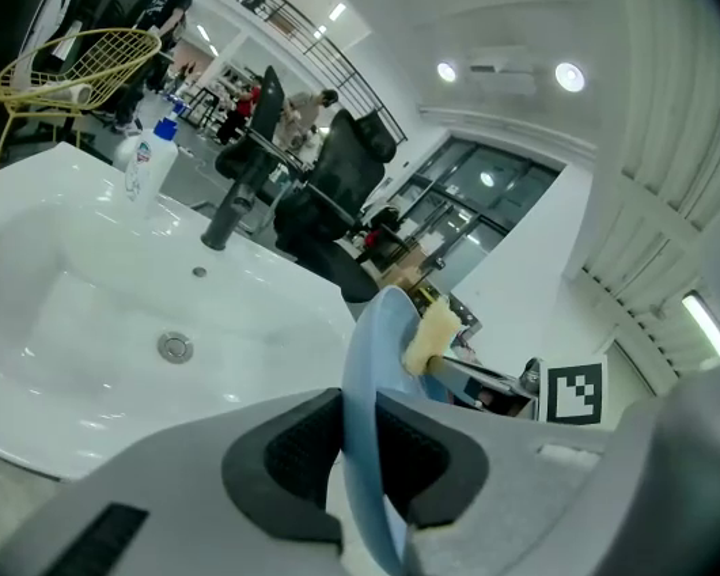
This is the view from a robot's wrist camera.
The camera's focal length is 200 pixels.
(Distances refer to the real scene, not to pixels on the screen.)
Query: Now find how far the spot at pixel [466, 246] is from the spot at pixel [440, 391].
Result: Roughly 13.9 ft
Query: Say the depth of the spot at pixel [466, 246].
Result: Roughly 12.5 ft
Query: What's the range from the camera to the spot at pixel [474, 402]?
Result: Roughly 0.6 ft
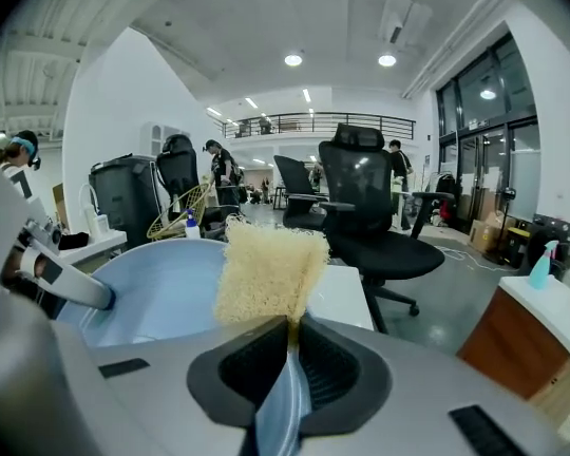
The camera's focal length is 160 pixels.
Query: Now find how far the spot at pixel [364, 183] is from the spot at pixel [245, 93].
Result: Roughly 21.9 ft
Query: Say the depth of the spot at pixel [364, 183].
Result: Roughly 2.9 ft
Query: What's the range from the camera to the spot at pixel [361, 124]?
Result: Roughly 15.1 ft
